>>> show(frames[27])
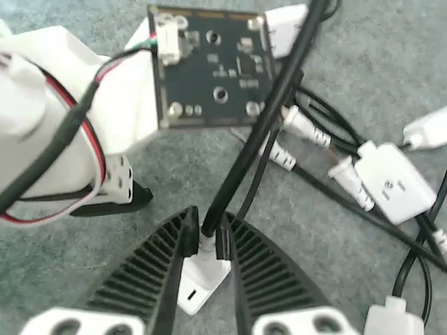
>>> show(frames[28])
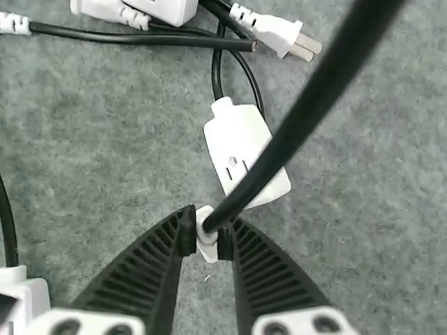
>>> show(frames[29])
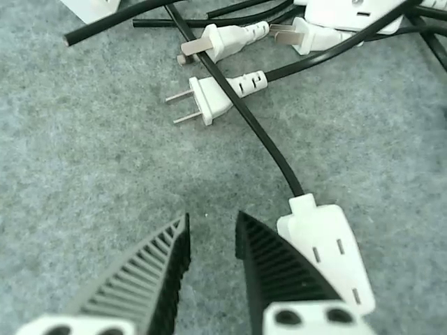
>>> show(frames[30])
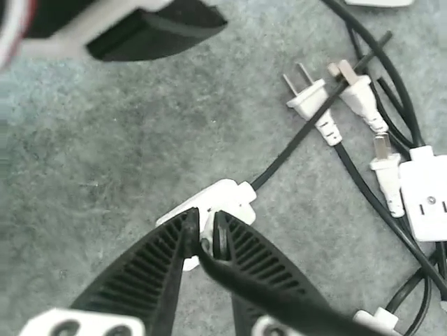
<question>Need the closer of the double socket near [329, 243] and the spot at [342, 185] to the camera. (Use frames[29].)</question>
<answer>double socket near [329, 243]</answer>
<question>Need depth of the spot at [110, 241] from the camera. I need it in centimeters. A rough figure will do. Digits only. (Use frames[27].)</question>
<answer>20</answer>
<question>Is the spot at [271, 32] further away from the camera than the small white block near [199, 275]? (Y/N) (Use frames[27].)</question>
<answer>Y</answer>
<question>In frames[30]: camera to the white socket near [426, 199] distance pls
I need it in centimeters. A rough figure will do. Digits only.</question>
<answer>19</answer>
